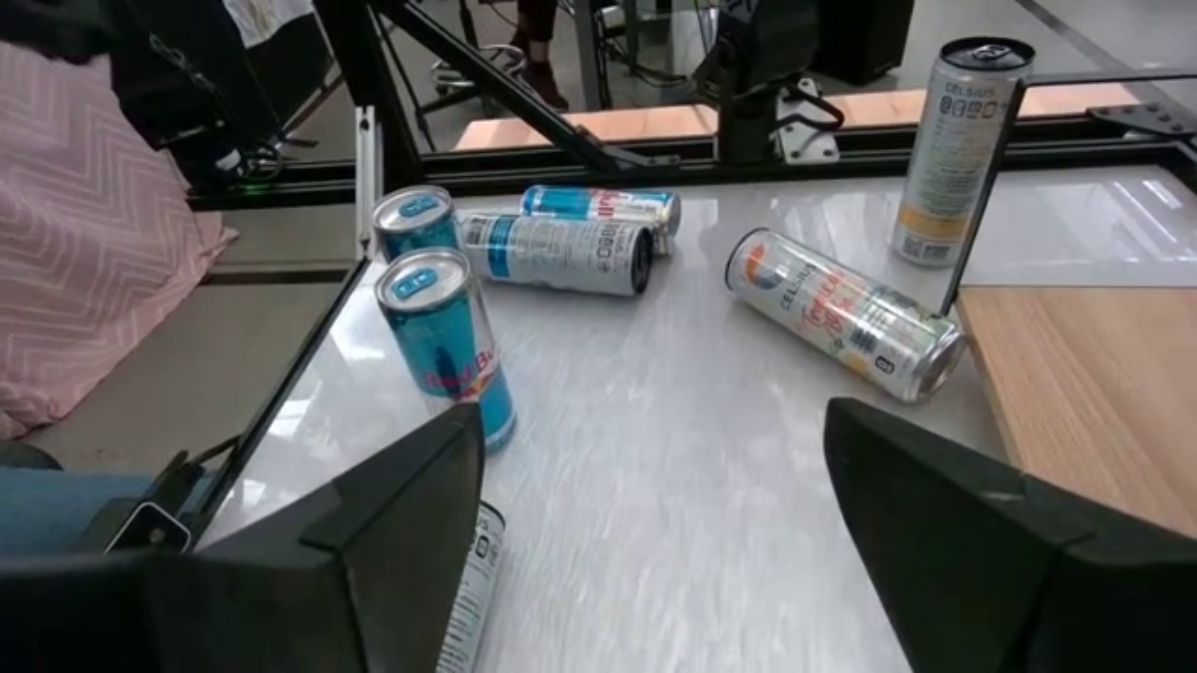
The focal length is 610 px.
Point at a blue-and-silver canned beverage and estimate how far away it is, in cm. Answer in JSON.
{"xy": [425, 290], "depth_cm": 31.7}
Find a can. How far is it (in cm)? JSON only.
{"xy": [900, 344], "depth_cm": 35.9}
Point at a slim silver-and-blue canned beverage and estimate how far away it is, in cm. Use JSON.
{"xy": [414, 212], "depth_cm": 37.7}
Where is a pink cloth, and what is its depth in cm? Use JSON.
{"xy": [109, 251], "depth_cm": 186.4}
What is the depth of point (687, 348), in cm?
44.7
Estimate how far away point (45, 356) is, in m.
1.689
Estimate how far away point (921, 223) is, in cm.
44.9
